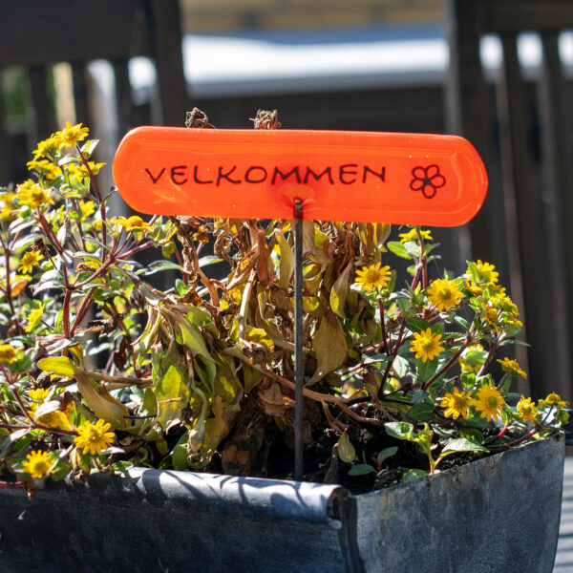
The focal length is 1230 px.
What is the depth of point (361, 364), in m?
0.701
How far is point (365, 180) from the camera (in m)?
0.619
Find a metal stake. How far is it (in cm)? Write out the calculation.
Pixel: (298, 340)
Opposite edges: (298, 199), (298, 479)
Apparent size = 479 − 199 = 280 px
Physical size ≈ 14.1 cm
Depth = focal length × physical size / apparent size = 1230 × 14.1 / 280 = 61.9 cm
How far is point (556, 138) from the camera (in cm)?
152.5
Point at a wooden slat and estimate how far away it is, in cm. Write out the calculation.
Pixel: (527, 218)
Opposite edges: (507, 37), (541, 392)
Apparent size = √((541 − 507)² + (392 − 37)²) = 357 px
Physical size ≈ 43.4 cm
Depth = focal length × physical size / apparent size = 1230 × 43.4 / 357 = 149.5 cm
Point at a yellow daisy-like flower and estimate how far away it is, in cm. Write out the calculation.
Pixel: (94, 436)
Opposite edges: (75, 444), (112, 432)
Apparent size = √((112 − 75)² + (444 − 432)²) = 39 px
Physical size ≈ 1.9 cm
Depth = focal length × physical size / apparent size = 1230 × 1.9 / 39 = 59.9 cm
